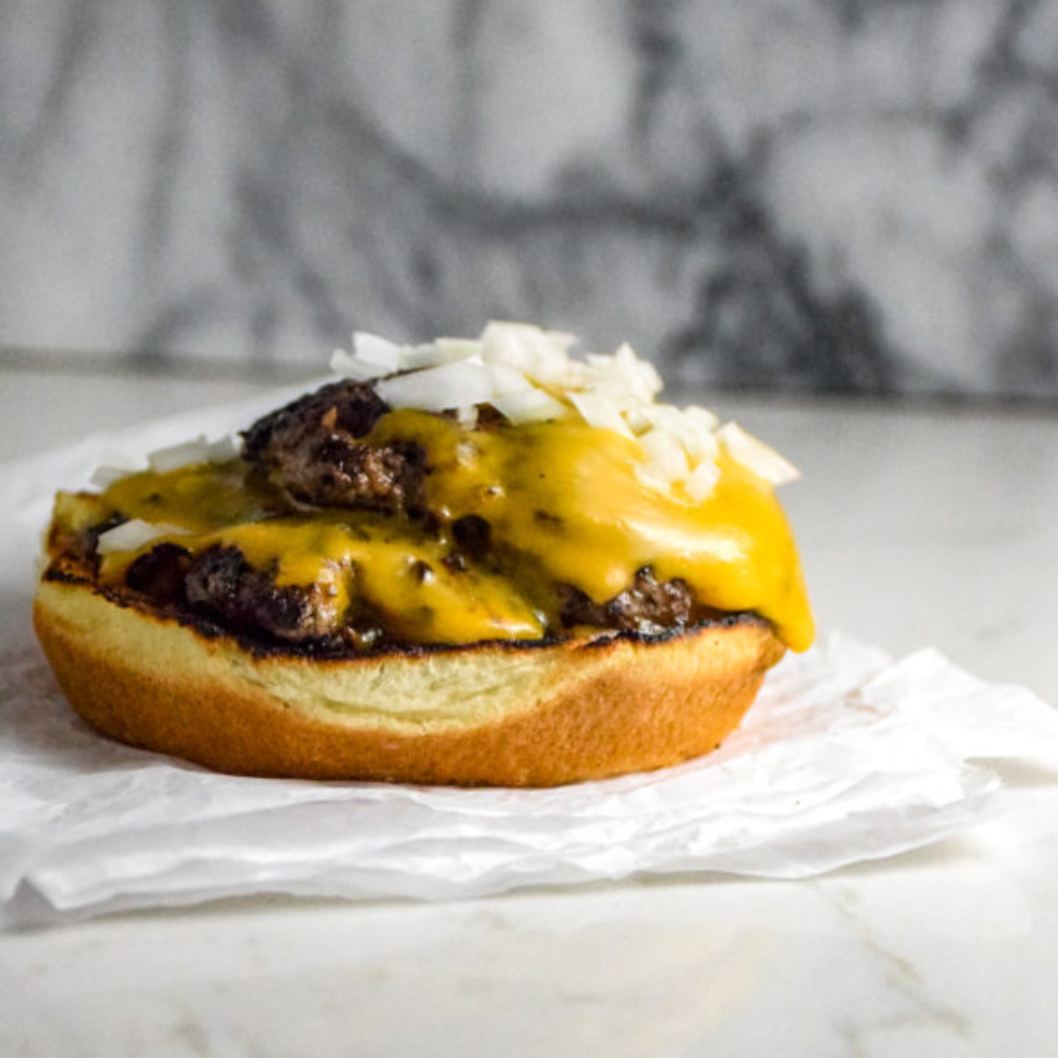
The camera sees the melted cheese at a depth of 16.6 in.
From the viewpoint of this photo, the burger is 16.4 in away.
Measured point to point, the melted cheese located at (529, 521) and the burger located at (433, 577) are 0.7 in apart.
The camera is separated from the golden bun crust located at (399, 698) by 16.1 in.
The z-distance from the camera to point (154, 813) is 15.5 in.
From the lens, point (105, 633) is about 16.7 in away.
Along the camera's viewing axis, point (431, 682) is 16.2 in out.
